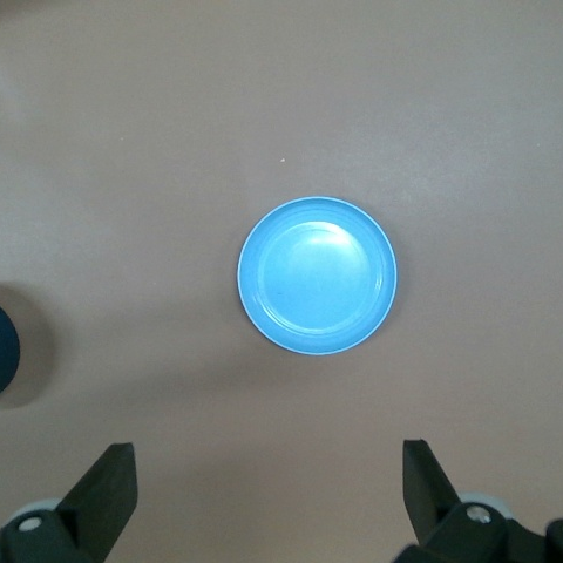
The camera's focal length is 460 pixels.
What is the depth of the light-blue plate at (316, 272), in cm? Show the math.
True size ≈ 19.6 cm
Edge pixels: (317, 197), (317, 354)
Apparent size = 354 − 197 = 157 px
Depth = focal length × true size / apparent size = 460 × 19.6 / 157 = 57.4 cm
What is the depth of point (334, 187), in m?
0.569
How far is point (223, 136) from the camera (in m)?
0.571
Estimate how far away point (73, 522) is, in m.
0.111
